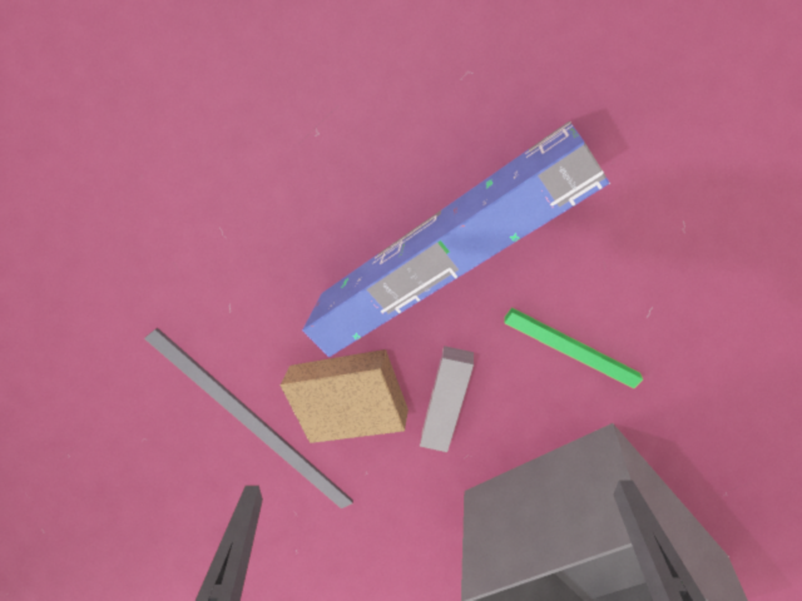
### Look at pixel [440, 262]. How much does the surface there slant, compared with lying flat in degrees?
About 0°.

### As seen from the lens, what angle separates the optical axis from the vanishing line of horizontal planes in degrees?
About 58°.

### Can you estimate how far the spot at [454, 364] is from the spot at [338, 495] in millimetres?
About 172 millimeters.

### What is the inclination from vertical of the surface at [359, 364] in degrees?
About 0°.

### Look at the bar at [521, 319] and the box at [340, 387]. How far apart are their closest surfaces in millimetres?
About 80 millimeters.

